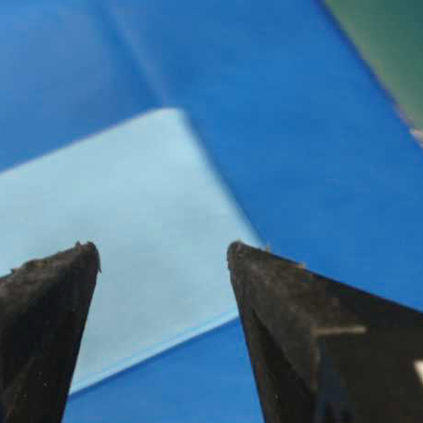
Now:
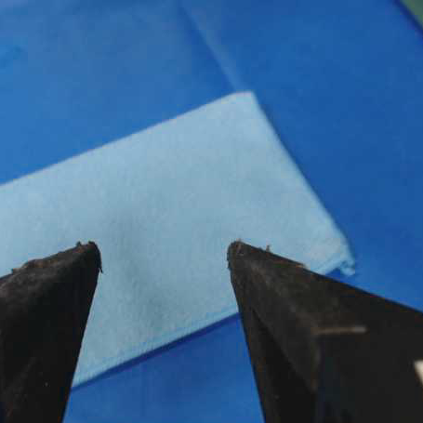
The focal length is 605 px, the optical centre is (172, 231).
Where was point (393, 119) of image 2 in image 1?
[321, 139]
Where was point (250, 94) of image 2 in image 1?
[177, 109]
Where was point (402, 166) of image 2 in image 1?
[329, 191]
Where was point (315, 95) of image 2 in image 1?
[244, 111]
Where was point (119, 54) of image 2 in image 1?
[37, 60]
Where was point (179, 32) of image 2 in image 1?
[102, 35]
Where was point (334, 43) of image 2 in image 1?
[262, 53]
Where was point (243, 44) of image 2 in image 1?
[169, 51]
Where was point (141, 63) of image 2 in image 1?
[61, 71]
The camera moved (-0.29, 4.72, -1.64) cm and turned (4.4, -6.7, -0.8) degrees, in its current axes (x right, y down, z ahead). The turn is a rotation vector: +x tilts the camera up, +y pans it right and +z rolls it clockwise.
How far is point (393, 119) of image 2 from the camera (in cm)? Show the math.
Same point in image 1: (321, 139)
Lens distortion: small
Corrected for the turn = (321, 139) rotated by (-4.4, 6.7, 0.8) degrees = (398, 186)
Disparity in y = 186 - 119 = 67 px
Pixels from centre = 186 - 231 = -45 px
Depth = (focal length * move down - pixels from centre * move ahead) / disparity = (605 * 4.72 - (-45) * (-1.64)) / 67 = (2855.6 - 73.8) / 67 = 2781.8 / 67 = 41.5 cm
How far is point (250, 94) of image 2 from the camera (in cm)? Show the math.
Same point in image 1: (177, 109)
Lens distortion: small
Corrected for the turn = (177, 109) rotated by (-4.4, 6.7, 0.8) degrees = (249, 157)
Disparity in y = 157 - 94 = 63 px
Pixels from centre = 157 - 231 = -74 px
Depth = (focal length * move down - pixels from centre * move ahead) / disparity = (605 * 4.72 - (-74) * (-1.64)) / 63 = (2855.6 - 121.36) / 63 = 2734.24 / 63 = 43.4 cm
